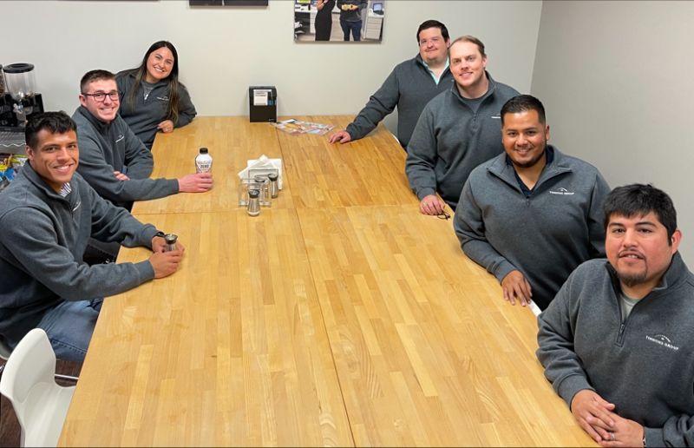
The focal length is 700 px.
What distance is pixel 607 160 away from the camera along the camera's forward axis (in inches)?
182

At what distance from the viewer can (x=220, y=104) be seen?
535 centimetres

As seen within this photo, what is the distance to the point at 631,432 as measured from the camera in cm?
207

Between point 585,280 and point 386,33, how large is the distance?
11.5 ft

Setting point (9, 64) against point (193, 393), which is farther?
point (9, 64)

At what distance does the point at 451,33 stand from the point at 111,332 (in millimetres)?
3817

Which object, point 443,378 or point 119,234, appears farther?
point 119,234

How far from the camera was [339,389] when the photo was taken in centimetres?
227

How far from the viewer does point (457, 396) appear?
2.25 meters

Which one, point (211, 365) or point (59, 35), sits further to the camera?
point (59, 35)

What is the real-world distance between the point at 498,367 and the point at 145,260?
1.55m

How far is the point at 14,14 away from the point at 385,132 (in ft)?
8.97

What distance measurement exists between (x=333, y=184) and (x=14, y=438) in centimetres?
203

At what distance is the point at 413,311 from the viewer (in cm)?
272

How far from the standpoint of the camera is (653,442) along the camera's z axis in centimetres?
205

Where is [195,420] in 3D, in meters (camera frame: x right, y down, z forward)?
(-0.46, 0.60, 2.12)

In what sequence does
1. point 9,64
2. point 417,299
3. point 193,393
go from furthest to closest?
point 9,64 → point 417,299 → point 193,393

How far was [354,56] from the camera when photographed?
212 inches

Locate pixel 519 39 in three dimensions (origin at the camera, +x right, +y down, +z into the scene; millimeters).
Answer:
(1372, -1468, 5551)

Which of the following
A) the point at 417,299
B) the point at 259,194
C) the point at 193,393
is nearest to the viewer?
the point at 193,393

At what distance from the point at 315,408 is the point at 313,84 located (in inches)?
143

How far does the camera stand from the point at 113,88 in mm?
3826

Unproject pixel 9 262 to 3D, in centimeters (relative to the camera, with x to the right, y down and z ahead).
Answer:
(-134, 15, 277)
